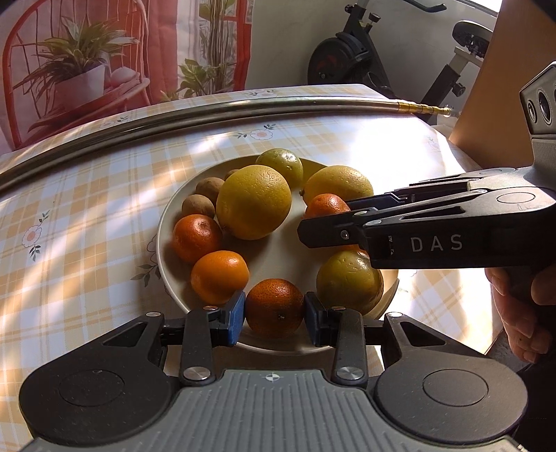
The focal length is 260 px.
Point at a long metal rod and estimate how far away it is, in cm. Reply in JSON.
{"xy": [205, 115], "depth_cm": 33.0}
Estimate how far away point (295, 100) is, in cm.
37.6
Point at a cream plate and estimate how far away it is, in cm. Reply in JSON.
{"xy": [278, 255], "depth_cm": 21.2}
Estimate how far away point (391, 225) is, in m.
0.095
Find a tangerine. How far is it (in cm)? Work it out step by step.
Location: (221, 273)
Edges: (196, 293), (241, 257)
Span in pixels = sqrt((241 - 196)**2 + (293 - 257)**2) = 58 px
Physical span ~ 3.8 cm
Depth = focal length * physical span / span in pixels = 260 * 3.8 / 58 = 17.0 cm
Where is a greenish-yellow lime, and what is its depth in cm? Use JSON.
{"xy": [348, 281], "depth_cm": 14.0}
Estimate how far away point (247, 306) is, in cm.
13.5
